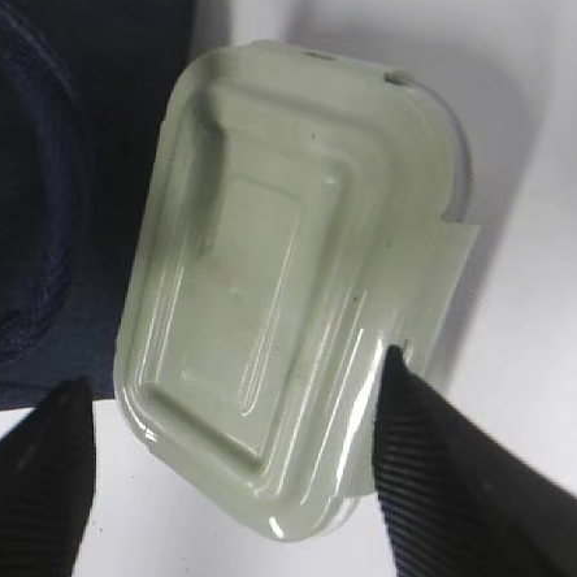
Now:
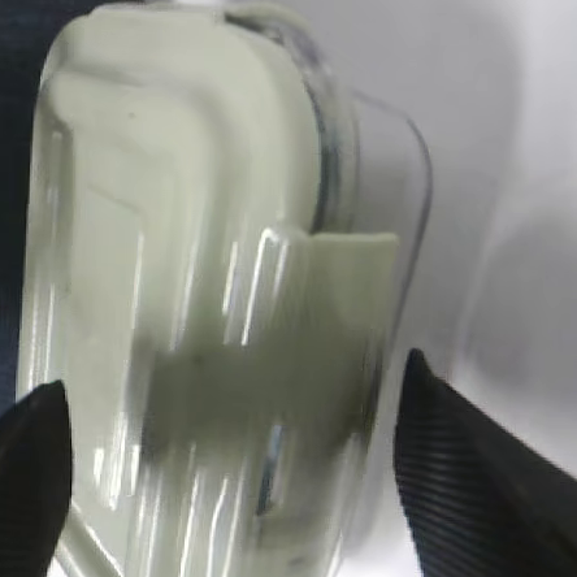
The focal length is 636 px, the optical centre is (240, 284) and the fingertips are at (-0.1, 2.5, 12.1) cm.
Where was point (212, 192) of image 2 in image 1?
[381, 194]
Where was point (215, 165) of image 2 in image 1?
[386, 177]
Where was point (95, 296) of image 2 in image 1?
[238, 258]
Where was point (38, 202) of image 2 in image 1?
[174, 182]
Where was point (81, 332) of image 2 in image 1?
[219, 283]
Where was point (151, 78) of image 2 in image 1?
[326, 111]
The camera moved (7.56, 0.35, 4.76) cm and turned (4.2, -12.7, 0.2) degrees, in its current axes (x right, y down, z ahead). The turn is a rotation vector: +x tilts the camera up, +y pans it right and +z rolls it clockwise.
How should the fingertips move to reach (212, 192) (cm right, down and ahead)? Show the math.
Same point in image 1: (381, 194)
Lens distortion: small
With the camera's turn undone = (381, 194) rotated by (-4.2, 12.7, -0.2) degrees = (537, 235)
Disparity in x = 537 - 212 = 325 px
Pixels from centre = 537 - 240 = 297 px
Depth = (focal length * move right - pixels from centre * move ahead) / disparity = (636 * 7.56 - 297 * 4.76) / 325 = (4808.16 - 1413.72) / 325 = 3394.44 / 325 = 10.4 cm
Right of the camera = (x - centre x) * depth / focal length = (212 - 240) * 10.4 / 636 = -0.5 cm
Down from the camera = (y - centre y) * depth / focal length = (192 - 284) * 10.4 / 636 = -1.5 cm
From the fingertips = (right, down, depth) - fingertips = (-0.5, -1.5, 10.4) - (-0.1, 2.5, 12.1) = (-0.4, -4.0, -1.7) cm
Between the fingers? no
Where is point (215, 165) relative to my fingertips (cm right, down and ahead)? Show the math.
Same point in image 1: (386, 177)
Lens distortion: small
With the camera's turn undone = (386, 177) rotated by (-4.2, 12.7, -0.2) degrees = (542, 217)
Disparity in x = 542 - 215 = 327 px
Pixels from centre = 542 - 240 = 302 px
Depth = (focal length * move right - pixels from centre * move ahead) / disparity = (636 * 7.56 - 302 * 4.76) / 327 = (4808.16 - 1437.52) / 327 = 3370.64 / 327 = 10.3 cm
Right of the camera = (x - centre x) * depth / focal length = (215 - 240) * 10.3 / 636 = -0.4 cm
Down from the camera = (y - centre y) * depth / focal length = (165 - 284) * 10.3 / 636 = -1.9 cm
From the fingertips = (right, down, depth) - fingertips = (-0.4, -1.9, 10.3) - (-0.1, 2.5, 12.1) = (-0.3, -4.4, -1.8) cm
Between the fingers? no
